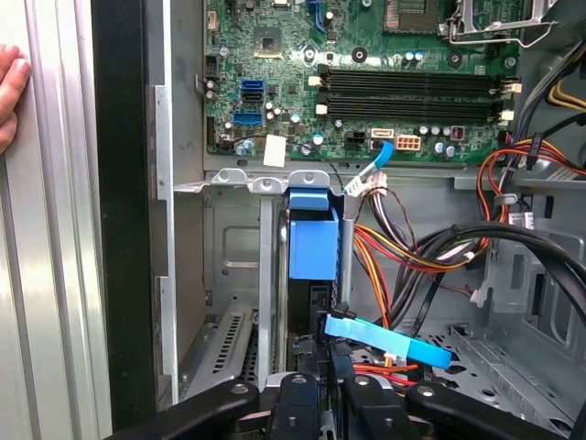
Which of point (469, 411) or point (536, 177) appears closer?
point (469, 411)

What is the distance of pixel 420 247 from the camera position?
27.3 centimetres

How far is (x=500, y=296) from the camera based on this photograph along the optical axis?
26.9 cm

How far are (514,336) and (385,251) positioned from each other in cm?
13.2

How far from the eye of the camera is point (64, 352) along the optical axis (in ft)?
1.10

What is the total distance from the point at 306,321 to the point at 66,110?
0.925 feet

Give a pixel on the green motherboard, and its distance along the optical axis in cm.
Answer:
(366, 55), 28.5 cm

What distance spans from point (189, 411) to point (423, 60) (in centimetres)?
29.3

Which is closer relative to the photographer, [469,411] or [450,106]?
[469,411]

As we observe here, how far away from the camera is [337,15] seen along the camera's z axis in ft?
0.93

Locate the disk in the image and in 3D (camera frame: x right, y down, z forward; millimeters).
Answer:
(309, 234), at (7, 4, 160)

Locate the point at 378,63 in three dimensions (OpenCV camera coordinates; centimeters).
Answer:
(6.8, -12.8, 28.7)

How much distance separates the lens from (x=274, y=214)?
0.544 ft

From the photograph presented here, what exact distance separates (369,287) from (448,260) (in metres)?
0.08

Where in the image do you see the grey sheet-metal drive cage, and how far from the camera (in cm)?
(233, 248), 32.1 cm

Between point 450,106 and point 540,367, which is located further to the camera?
point 450,106

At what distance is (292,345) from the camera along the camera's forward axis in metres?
0.17

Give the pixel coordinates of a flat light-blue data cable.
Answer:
(389, 342)

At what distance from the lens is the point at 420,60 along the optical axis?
0.934 ft

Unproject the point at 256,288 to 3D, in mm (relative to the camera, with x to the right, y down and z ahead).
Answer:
(-33, 57, 327)

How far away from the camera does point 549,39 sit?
0.908ft
